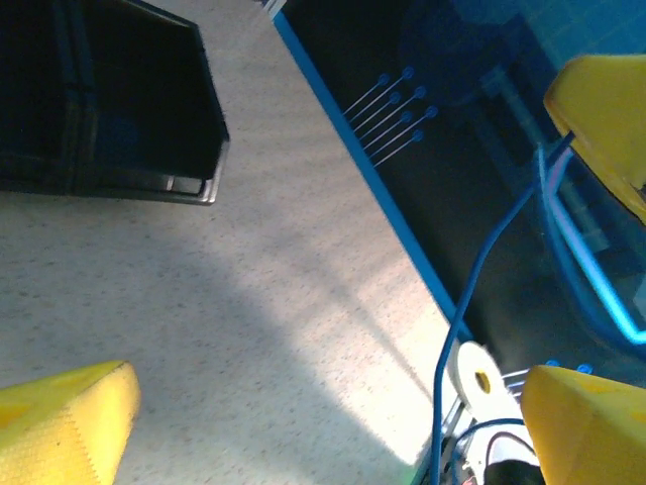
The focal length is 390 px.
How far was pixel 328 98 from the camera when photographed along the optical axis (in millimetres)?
703

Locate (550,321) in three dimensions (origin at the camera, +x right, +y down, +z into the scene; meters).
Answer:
(0.360, 0.126, 0.616)

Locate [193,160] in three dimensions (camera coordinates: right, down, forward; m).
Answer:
(-0.126, -0.080, 0.382)

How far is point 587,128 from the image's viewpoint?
0.384ft

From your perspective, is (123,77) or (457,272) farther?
(457,272)

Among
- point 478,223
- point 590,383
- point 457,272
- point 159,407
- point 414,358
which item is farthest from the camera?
point 457,272

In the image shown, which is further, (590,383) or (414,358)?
(414,358)

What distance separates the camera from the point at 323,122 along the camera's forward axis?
0.639 meters

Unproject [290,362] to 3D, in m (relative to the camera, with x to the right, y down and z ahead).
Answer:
(-0.033, 0.121, 0.394)

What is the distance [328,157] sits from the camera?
1.980 ft

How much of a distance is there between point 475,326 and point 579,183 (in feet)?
0.947

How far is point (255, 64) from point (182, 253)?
349 millimetres

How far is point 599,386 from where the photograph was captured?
7.7cm

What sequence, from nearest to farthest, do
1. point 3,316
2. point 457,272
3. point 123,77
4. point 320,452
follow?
1. point 3,316
2. point 320,452
3. point 123,77
4. point 457,272

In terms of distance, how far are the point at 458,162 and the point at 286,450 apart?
0.483m

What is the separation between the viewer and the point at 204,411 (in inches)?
12.48

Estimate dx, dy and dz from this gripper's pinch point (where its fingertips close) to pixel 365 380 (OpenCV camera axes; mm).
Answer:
(49, 126, 362)

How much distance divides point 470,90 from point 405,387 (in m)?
0.436

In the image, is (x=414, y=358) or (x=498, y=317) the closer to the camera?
(x=414, y=358)

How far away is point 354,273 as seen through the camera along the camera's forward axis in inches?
20.76

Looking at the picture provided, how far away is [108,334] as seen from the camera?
29.3cm

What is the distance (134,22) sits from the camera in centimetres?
36.3

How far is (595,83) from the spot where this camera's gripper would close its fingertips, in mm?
115

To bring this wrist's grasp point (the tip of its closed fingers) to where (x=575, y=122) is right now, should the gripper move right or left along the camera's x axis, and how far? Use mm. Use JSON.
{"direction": "right", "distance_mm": 76}

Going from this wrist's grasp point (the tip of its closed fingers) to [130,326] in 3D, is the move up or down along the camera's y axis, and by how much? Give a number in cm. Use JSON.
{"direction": "down", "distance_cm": 3.2}

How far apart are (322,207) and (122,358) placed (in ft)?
1.045

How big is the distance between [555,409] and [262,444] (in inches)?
12.24
